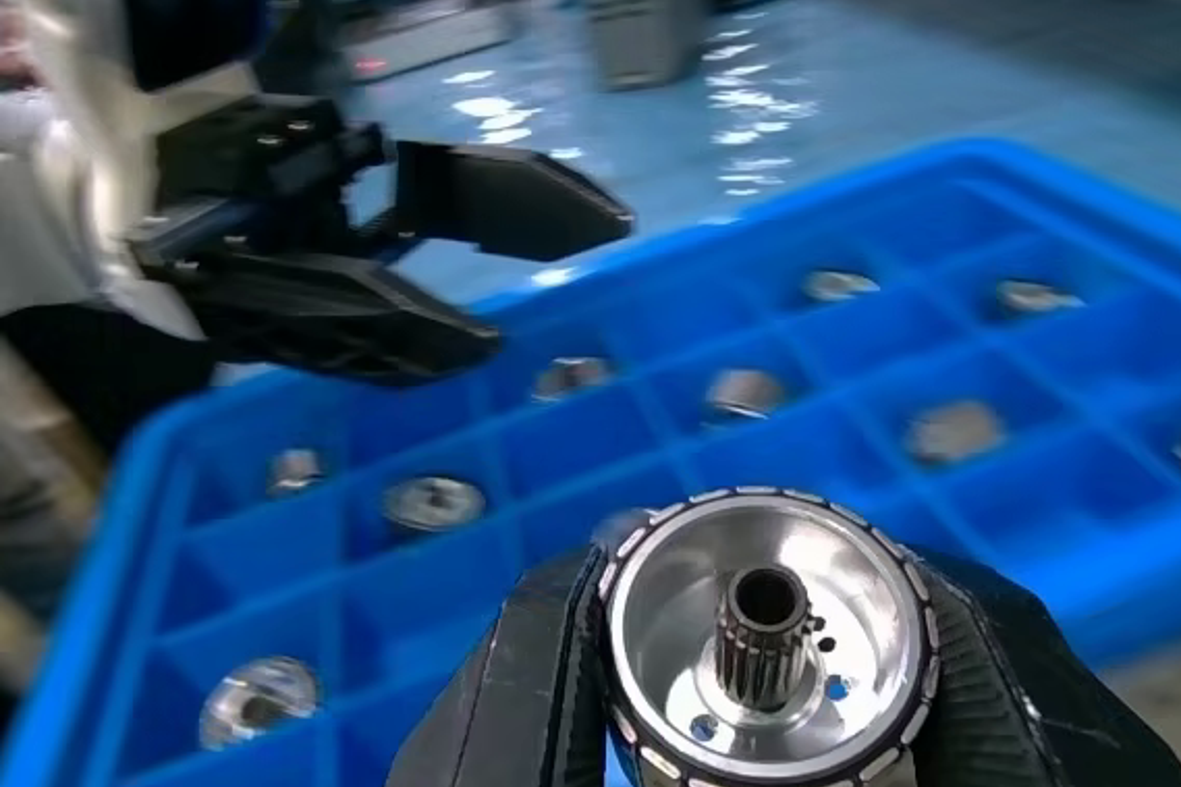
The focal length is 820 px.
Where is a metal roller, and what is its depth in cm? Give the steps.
Pixel: (771, 663)
Endpoints: (612, 681), (937, 660)
Span in the image = √((937 − 612)² + (681 − 660)²) = 326 px
Actual span ≈ 3.2 cm
Depth = focal length × actual span ÷ span in the image = 820 × 3.2 ÷ 326 = 8.0 cm
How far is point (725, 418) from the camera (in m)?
0.262
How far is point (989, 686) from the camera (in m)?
0.070
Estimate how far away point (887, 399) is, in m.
0.251
